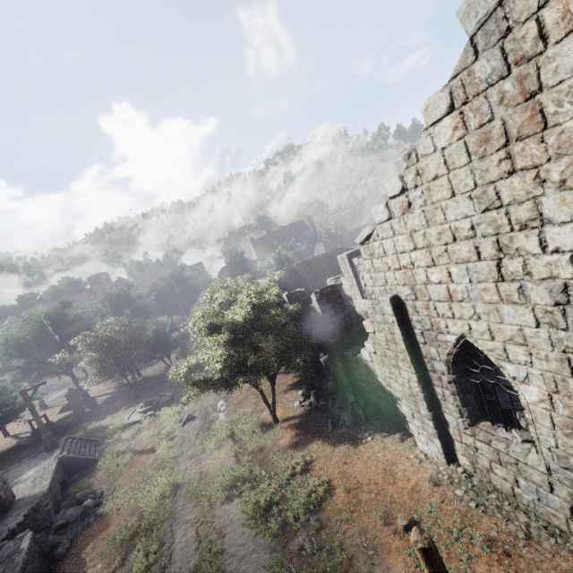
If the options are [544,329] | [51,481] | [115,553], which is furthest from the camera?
[51,481]

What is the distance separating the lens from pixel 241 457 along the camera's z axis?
1416 centimetres

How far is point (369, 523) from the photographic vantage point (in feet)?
28.0

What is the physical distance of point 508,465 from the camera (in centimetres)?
741

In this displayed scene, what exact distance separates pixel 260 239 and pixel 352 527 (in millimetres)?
73008

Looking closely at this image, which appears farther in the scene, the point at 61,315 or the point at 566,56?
the point at 61,315

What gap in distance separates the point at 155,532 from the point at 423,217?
49.6 ft

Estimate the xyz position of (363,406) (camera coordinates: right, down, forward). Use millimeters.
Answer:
(3630, 5668, 13586)

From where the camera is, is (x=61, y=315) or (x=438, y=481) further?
(x=61, y=315)

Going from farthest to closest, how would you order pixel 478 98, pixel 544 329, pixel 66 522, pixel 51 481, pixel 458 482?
pixel 51 481
pixel 66 522
pixel 458 482
pixel 544 329
pixel 478 98

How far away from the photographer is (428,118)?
219 inches

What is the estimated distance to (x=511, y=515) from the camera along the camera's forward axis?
24.0ft

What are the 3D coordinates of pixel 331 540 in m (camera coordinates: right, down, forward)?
(1.34, 7.52, 8.48)

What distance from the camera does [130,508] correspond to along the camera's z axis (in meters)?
13.7

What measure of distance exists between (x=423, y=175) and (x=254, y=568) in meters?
11.7

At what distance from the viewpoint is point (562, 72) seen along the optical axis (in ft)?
12.3

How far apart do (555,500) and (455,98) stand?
29.2 feet

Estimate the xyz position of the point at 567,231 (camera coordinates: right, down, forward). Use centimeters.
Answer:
(434, -85, 443)

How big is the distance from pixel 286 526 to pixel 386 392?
591 centimetres

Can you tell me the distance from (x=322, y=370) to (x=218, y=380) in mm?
7135

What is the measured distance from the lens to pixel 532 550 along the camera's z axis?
21.2ft

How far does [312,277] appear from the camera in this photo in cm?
2978

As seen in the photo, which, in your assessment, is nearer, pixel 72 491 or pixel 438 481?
pixel 438 481
